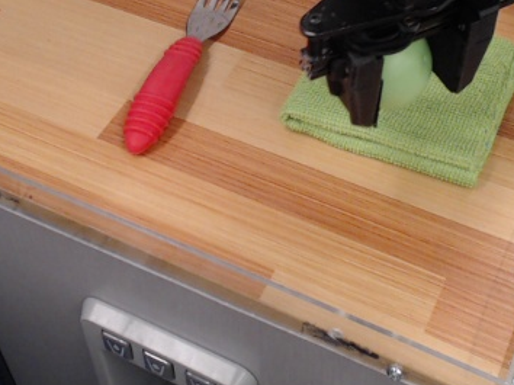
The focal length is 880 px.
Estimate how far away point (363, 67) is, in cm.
35.0
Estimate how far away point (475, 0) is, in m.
0.367
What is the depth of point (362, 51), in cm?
35.0
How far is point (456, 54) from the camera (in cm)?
38.9
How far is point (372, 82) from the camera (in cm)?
36.0
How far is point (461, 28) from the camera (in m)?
0.377
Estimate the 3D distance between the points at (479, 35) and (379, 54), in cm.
5.0
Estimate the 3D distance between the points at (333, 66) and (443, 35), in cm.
6.6
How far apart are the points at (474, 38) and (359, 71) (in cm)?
5.7
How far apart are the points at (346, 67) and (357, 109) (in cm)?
2.5
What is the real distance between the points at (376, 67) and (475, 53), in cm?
5.4
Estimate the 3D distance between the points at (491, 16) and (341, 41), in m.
0.067
